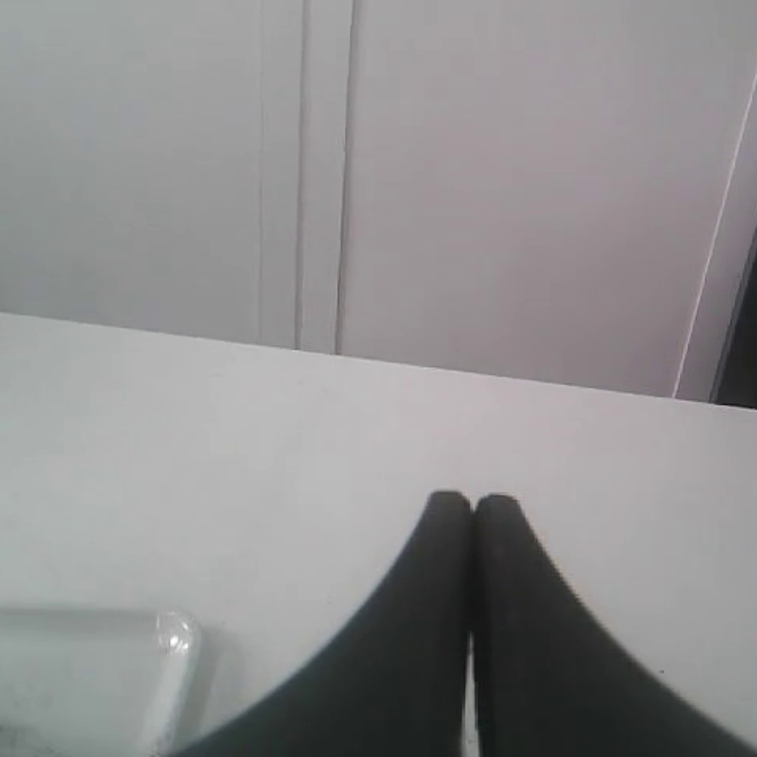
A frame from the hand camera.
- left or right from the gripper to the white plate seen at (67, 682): left
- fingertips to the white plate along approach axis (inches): 8.3
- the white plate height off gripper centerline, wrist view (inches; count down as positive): +8.9
